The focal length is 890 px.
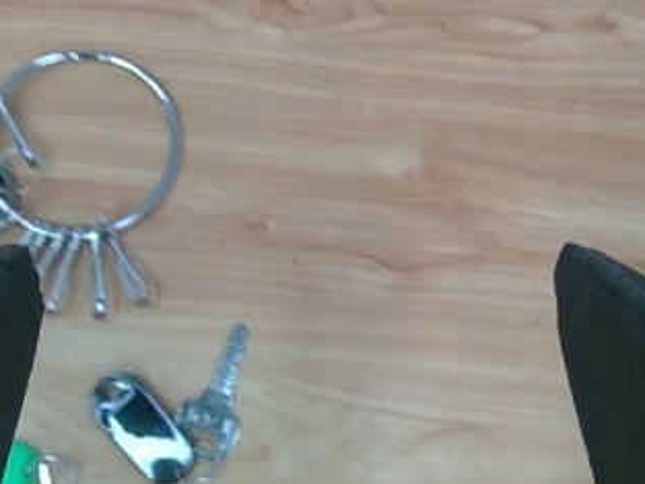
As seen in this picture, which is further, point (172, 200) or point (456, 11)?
point (456, 11)

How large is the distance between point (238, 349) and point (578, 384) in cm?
22.9

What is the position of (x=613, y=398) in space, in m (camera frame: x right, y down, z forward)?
(0.039, 0.021, 0.123)

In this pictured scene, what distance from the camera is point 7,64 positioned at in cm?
37.7

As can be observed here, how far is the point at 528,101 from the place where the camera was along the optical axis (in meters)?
0.387

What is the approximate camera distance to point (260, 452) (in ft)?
1.143

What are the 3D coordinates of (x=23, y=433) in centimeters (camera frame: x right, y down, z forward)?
(-11.5, 7.3, 34.5)

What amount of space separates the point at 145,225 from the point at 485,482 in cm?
16.9

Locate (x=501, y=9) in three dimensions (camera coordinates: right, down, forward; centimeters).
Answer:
(8.1, -10.6, 39.6)

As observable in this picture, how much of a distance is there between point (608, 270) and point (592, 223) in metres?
0.261

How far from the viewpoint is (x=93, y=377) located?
0.351m

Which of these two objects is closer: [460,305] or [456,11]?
[460,305]

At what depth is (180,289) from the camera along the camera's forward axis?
1.183 ft

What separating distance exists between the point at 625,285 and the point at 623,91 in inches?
11.62

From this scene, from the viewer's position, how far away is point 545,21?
39.6 centimetres

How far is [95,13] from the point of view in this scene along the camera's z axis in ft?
1.261

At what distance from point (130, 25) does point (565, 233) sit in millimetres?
209

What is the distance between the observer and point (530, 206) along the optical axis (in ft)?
1.234

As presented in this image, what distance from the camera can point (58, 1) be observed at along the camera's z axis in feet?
1.262

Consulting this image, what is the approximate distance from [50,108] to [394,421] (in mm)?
194
